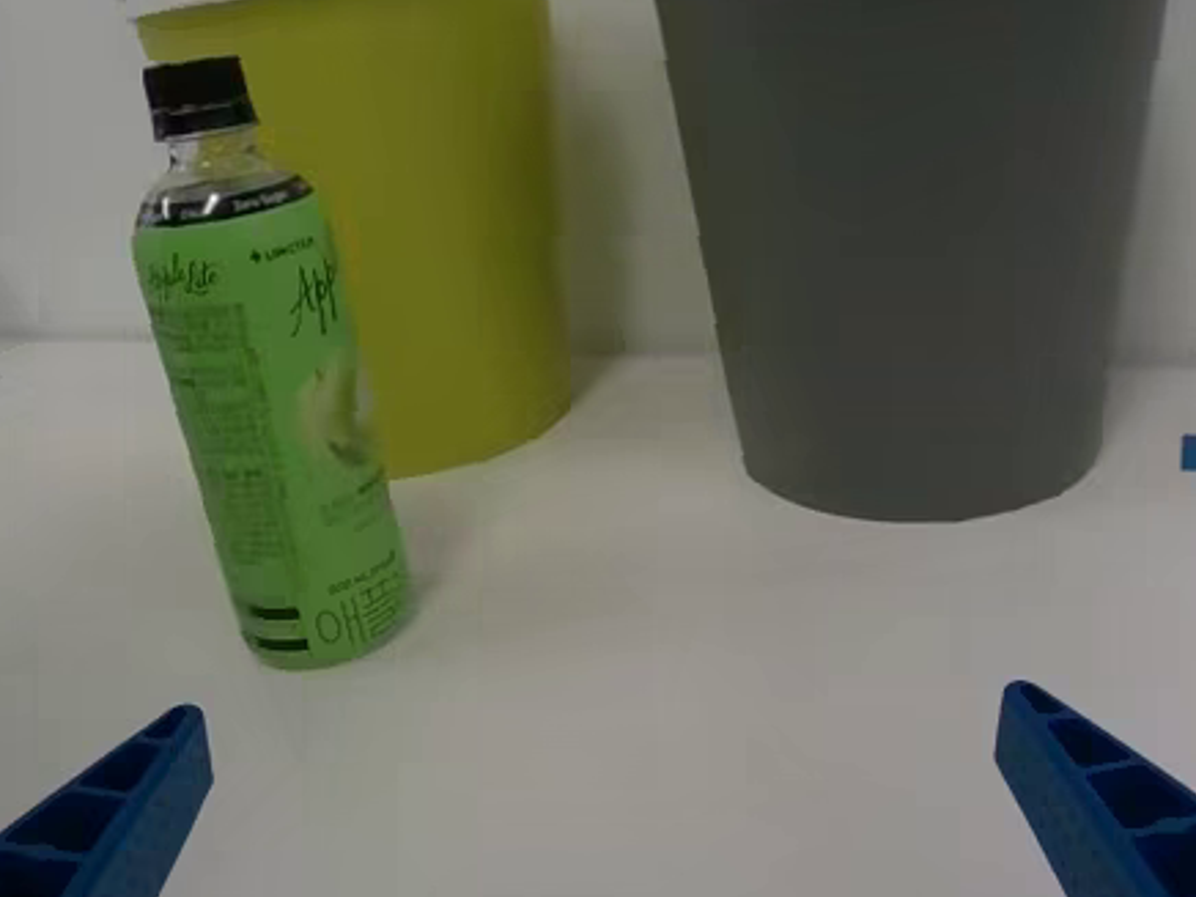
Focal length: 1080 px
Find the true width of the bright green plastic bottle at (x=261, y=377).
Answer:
Approximately 6.1 centimeters.
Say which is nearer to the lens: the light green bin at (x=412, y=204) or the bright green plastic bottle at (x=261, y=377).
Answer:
The bright green plastic bottle sits closer.
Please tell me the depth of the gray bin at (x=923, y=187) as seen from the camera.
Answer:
37.1 centimeters or so.
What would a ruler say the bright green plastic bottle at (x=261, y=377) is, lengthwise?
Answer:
I'd guess 20.5 centimeters.
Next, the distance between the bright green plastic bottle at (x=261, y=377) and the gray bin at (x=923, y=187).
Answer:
Approximately 23.0 centimeters.
